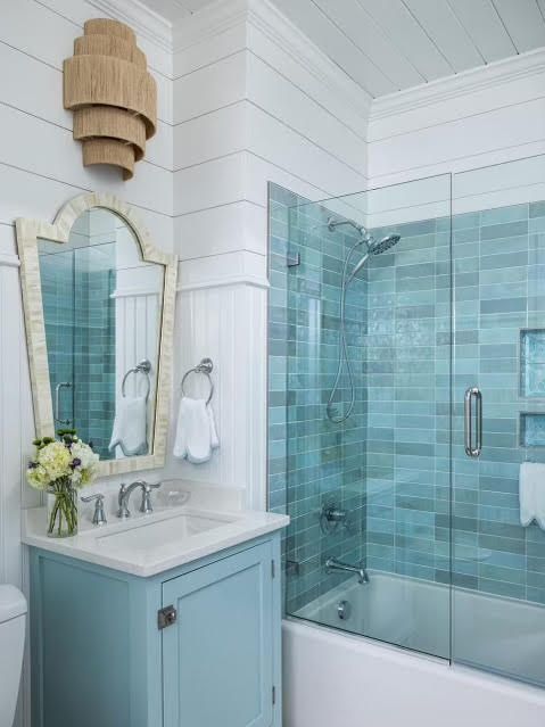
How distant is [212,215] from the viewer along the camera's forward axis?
2357 mm

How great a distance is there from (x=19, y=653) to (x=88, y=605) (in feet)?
0.72

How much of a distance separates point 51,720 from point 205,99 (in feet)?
7.50

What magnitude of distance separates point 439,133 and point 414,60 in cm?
37

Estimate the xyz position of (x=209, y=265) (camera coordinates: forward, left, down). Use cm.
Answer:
(236, 25, -39)

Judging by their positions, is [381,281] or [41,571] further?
[381,281]

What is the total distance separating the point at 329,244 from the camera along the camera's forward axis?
7.98 feet

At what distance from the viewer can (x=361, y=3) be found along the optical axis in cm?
229

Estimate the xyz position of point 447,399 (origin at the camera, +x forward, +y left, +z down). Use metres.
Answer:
(2.11, -0.62, 0.13)

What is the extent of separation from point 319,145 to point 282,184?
1.27ft

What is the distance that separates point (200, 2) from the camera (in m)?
2.29

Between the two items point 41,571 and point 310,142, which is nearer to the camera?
point 41,571

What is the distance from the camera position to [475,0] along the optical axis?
7.43ft

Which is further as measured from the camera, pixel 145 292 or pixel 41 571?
pixel 145 292

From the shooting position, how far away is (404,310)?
88.4 inches

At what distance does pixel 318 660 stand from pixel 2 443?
1.35 meters

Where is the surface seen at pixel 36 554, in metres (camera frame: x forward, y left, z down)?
(1.89, 0.75, 0.61)

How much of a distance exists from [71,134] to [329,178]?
1193 millimetres

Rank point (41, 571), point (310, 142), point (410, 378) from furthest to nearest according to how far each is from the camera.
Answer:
point (310, 142)
point (410, 378)
point (41, 571)

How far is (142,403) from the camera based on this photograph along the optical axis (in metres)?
2.30

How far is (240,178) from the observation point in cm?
228

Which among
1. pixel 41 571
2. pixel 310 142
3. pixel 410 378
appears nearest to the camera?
pixel 41 571

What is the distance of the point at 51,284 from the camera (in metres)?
1.98
